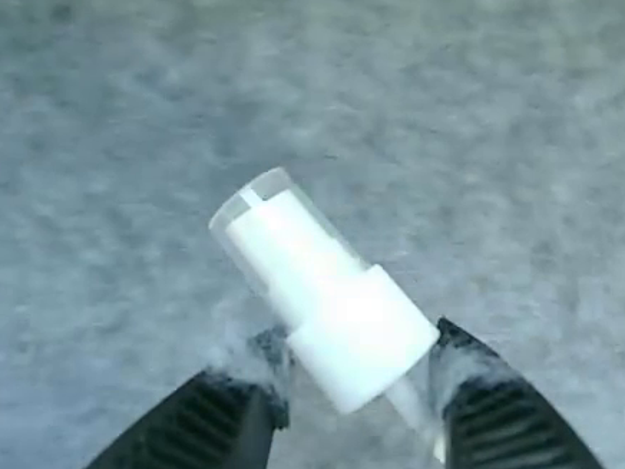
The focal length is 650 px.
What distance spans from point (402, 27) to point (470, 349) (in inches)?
3.46

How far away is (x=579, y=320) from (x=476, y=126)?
0.056 m

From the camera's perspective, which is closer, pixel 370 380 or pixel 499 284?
pixel 370 380

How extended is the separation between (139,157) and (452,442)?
0.114 m

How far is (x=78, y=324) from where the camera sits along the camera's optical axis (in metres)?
0.177

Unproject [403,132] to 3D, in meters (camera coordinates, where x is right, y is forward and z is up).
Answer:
(0.023, 0.165, 0.026)

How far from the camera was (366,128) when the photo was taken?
6.54 inches

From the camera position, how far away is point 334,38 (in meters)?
0.166

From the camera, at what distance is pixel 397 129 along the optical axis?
0.542 feet

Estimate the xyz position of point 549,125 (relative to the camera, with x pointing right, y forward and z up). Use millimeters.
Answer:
(59, 161, 27)

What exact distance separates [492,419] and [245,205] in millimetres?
54

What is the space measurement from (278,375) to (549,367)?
0.084 metres

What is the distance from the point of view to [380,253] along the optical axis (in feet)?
0.549

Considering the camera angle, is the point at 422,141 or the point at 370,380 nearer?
the point at 370,380

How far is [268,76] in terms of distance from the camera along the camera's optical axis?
16.8 cm

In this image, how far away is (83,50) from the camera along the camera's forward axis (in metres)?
0.172

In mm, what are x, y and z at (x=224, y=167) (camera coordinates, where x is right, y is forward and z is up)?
(-23, 170, 18)

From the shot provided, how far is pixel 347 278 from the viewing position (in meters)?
0.114

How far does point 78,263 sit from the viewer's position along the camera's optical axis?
17.6 centimetres

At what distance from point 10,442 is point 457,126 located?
0.491 feet

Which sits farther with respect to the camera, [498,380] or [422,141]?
[422,141]
